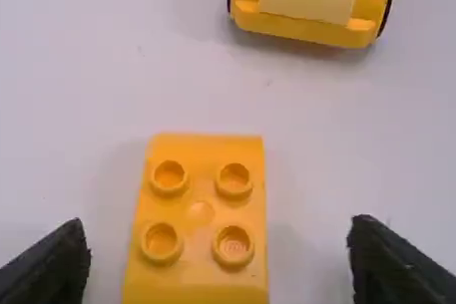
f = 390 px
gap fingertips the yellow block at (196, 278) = 13 mm.
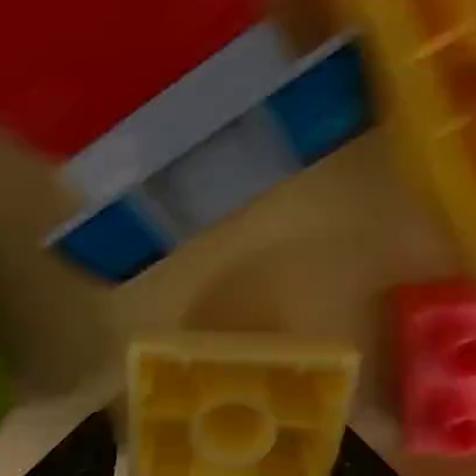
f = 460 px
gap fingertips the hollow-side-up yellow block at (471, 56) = 79 mm.
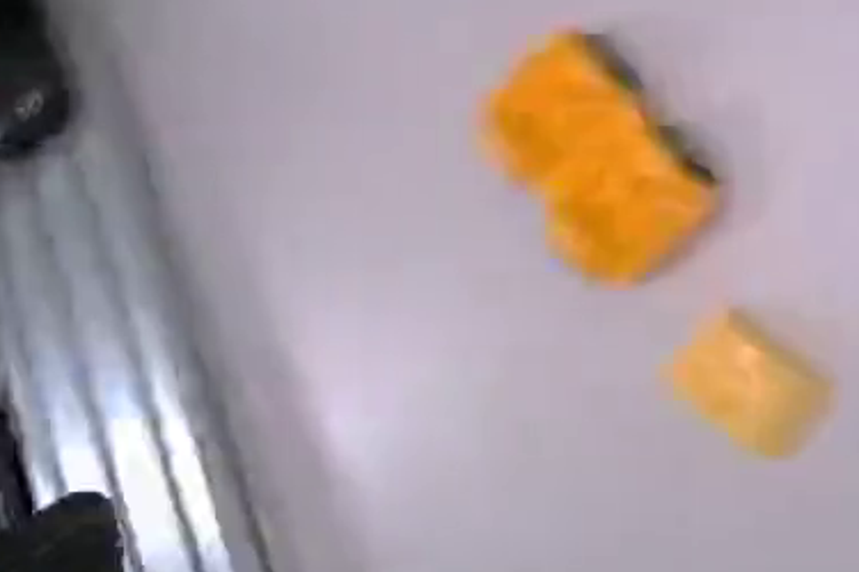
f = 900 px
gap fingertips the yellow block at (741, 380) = 243 mm.
